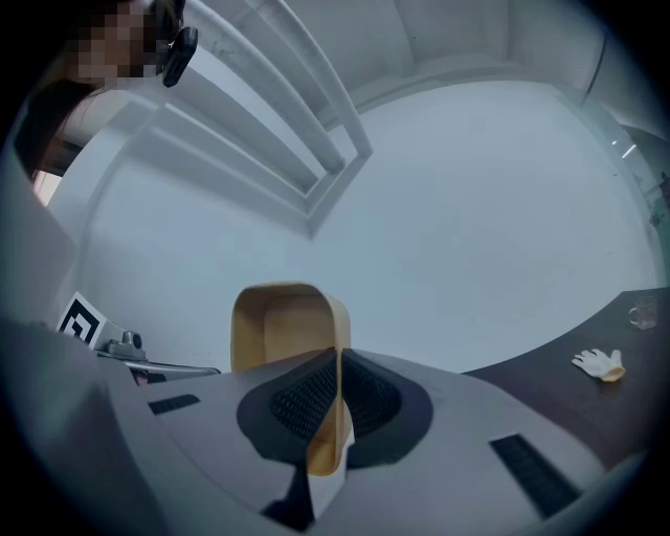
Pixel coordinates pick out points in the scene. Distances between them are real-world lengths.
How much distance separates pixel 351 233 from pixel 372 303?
39.8 cm

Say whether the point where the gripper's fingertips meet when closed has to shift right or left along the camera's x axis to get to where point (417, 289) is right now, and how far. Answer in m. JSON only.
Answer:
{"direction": "right", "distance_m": 0.374}

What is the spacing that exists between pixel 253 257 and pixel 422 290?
745mm

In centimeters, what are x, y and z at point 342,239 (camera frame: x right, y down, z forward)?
(3.4, -16.1, 90.7)

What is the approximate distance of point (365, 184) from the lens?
886mm

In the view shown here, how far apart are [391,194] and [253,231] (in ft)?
2.373

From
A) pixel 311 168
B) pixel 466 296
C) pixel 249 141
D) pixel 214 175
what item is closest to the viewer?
pixel 214 175

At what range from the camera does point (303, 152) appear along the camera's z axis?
39.90 inches

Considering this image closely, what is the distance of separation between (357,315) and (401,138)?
1.125m

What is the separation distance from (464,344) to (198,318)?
980mm

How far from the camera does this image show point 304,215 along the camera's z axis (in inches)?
41.33

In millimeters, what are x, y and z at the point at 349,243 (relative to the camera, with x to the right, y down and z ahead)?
(68, -133, 882)

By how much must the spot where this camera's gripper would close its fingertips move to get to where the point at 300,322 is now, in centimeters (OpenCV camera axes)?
(-2.7, 0.0, 3.6)

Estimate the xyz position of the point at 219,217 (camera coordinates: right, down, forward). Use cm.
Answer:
(-43.3, -18.3, 49.0)

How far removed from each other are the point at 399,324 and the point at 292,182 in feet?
3.612

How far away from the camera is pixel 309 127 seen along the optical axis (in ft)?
2.223

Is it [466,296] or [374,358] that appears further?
[466,296]

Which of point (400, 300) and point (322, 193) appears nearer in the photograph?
point (400, 300)

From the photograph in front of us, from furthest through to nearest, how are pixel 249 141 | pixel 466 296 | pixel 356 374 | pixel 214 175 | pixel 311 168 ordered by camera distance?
pixel 311 168
pixel 249 141
pixel 466 296
pixel 214 175
pixel 356 374

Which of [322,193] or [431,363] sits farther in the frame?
[322,193]

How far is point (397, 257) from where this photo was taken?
2.434 feet

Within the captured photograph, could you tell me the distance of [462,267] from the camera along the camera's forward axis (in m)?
0.591

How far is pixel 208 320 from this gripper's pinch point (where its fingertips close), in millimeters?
468

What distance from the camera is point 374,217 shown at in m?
0.831

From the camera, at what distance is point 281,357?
0.140 metres

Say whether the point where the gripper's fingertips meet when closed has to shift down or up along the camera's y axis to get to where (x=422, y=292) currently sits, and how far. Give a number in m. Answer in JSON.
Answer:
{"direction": "down", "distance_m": 0.064}

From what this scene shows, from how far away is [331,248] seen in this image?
0.935m
